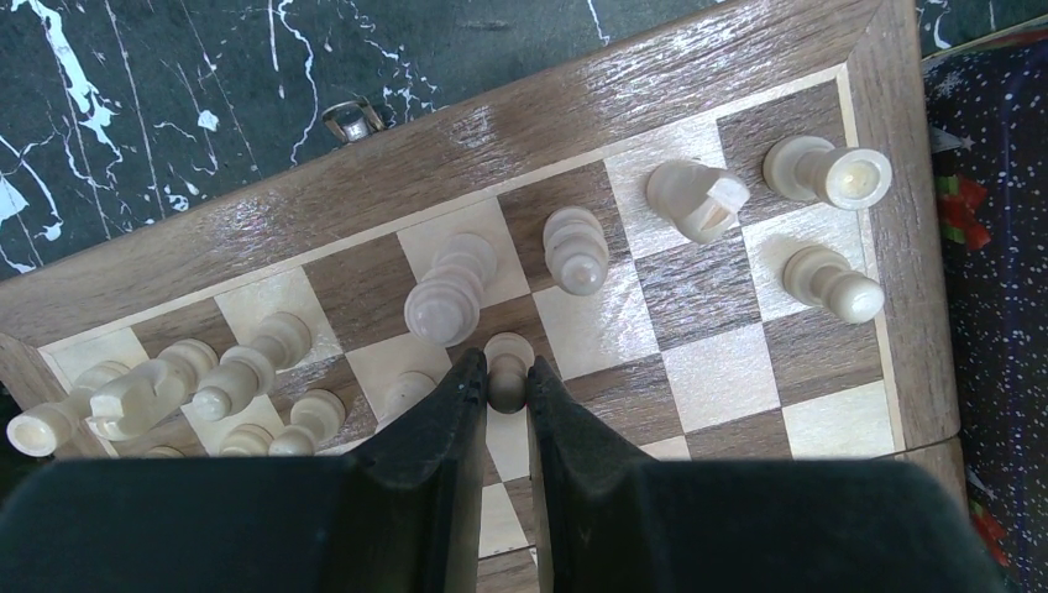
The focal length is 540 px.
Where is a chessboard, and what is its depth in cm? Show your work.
Position in the image: (722, 371)
Edge pixels: (103, 245), (937, 245)
Apparent size = 937 - 103 = 834 px
True size: about 23.9 cm
Distance = focal length * true size / apparent size = 540 * 23.9 / 834 = 15.5 cm
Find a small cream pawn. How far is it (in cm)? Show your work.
Position in the image: (823, 283)
Edge pixels: (787, 263), (882, 305)
Apparent size = sqrt((882 - 787)^2 + (305 - 263)^2) = 104 px
True size: about 2.8 cm
Distance = focal length * true size / apparent size = 540 * 2.8 / 104 = 14.5 cm
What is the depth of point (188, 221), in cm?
15.3
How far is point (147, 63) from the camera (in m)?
0.163
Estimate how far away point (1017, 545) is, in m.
0.158
